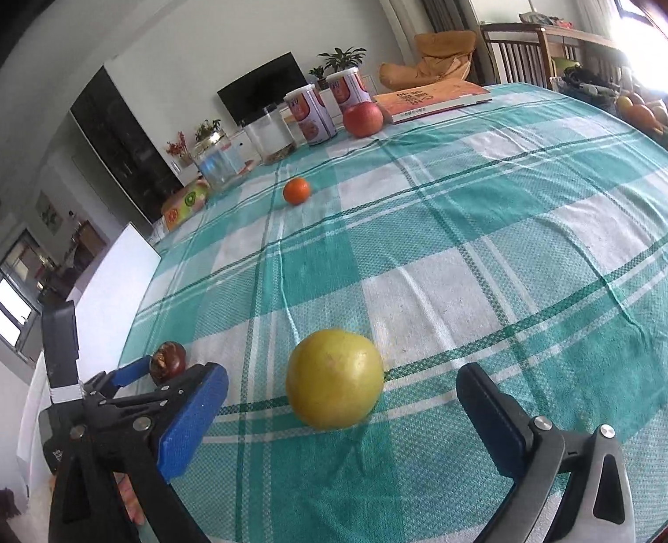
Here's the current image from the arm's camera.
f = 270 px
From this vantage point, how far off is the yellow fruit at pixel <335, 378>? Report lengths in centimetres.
The yellow fruit at pixel <335, 378> sits about 11.1 centimetres away.
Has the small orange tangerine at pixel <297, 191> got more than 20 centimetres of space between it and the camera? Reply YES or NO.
YES
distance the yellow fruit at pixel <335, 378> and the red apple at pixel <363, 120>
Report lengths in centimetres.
That's roughly 40.5 centimetres.
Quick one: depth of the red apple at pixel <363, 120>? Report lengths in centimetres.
Estimated at 38.8 centimetres.
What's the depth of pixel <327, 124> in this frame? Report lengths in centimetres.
It's about 46.7 centimetres away.
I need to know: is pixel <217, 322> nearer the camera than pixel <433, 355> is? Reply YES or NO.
NO
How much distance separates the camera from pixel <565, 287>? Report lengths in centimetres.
About 12.3 centimetres from the camera.
